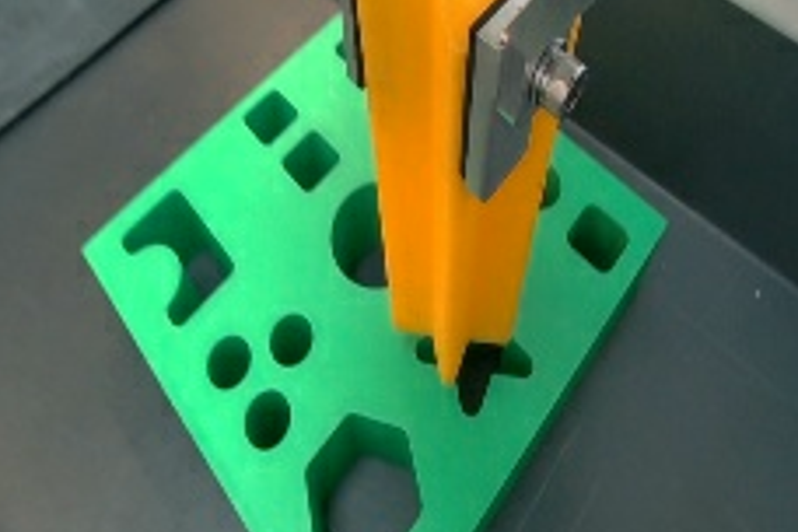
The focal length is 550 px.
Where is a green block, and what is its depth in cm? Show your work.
Position in the image: (232, 271)
Endpoints: (133, 199), (529, 451)
Apparent size = √((529 - 133)² + (451 - 199)²) = 469 px
Actual size ≈ 24.0 cm
Depth = focal length × actual size / apparent size = 550 × 24.0 / 469 = 28.1 cm
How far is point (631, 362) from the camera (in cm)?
31.1
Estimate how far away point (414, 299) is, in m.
0.212
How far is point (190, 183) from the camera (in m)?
0.318
